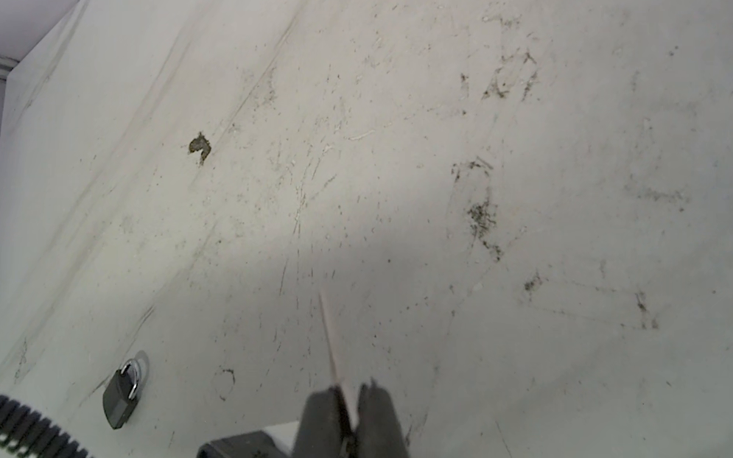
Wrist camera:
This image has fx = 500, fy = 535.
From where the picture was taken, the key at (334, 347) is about 11.4 inches away.
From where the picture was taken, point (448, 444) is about 10.1 inches away.
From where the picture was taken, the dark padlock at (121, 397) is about 16.5 inches away.
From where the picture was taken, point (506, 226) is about 9.5 inches away.
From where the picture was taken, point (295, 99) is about 13.2 inches away.
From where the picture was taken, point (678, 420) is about 8.0 inches away.
